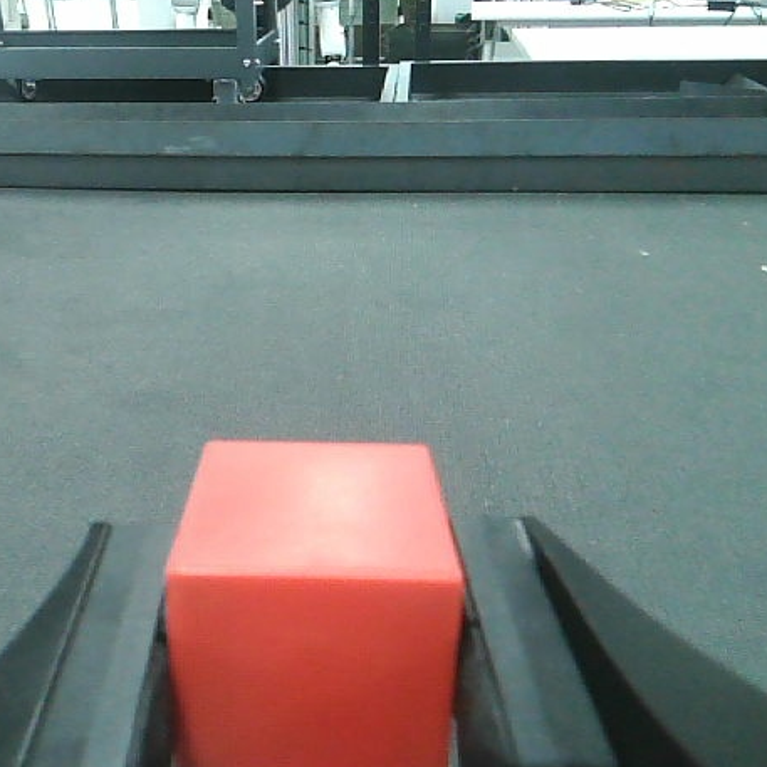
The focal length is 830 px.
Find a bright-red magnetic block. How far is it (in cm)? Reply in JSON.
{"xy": [316, 579], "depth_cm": 8.9}
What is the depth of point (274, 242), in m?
0.789
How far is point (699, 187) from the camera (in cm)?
86.5
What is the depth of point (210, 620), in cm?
9.1
